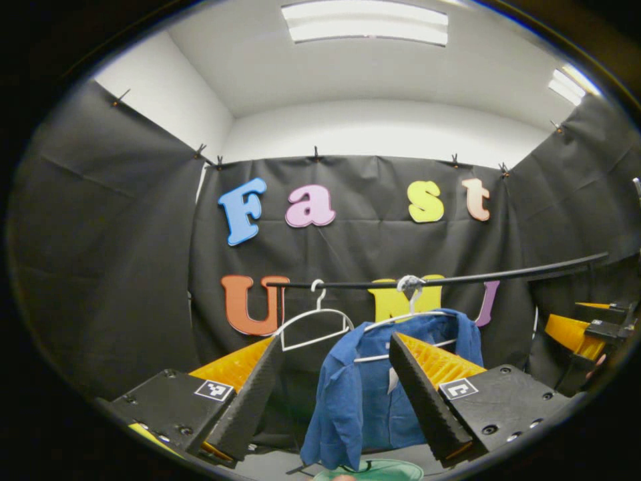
1. How far back from the lens is the spot at pixel [391, 317]? Use a full sentence.
The spot at pixel [391, 317] is at a depth of 31.6 inches.
2. which one is more distant the spot at pixel [330, 219] or the spot at pixel [412, 101]
Use a full sentence.
Between the spot at pixel [330, 219] and the spot at pixel [412, 101], the object deeper in the scene is the spot at pixel [412, 101].
3. distance camera the spot at pixel [384, 191]
Use a full sentence.
Looking through the camera, the spot at pixel [384, 191] is about 37.7 inches away.
4. Does the gap between the lens and the spot at pixel [439, 147] exceed 40 inches? Answer yes or no.
yes
5. how far between the spot at pixel [391, 317] and the spot at pixel [330, 219]
Use a full sentence.
The distance separating the spot at pixel [391, 317] and the spot at pixel [330, 219] is roughly 21.4 inches.
